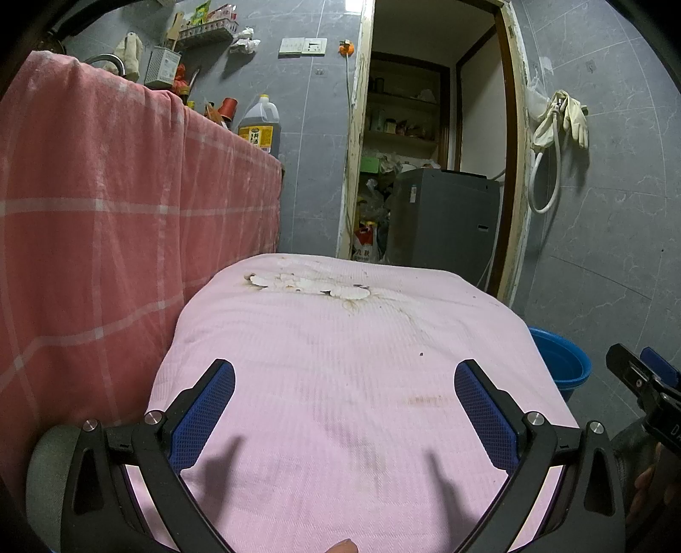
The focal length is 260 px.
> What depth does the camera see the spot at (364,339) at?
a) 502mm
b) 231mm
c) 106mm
b
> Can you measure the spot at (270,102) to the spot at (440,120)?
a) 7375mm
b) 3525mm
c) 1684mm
c
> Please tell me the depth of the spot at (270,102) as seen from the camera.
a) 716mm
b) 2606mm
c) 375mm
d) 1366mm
a
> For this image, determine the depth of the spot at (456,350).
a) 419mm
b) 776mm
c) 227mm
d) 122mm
c
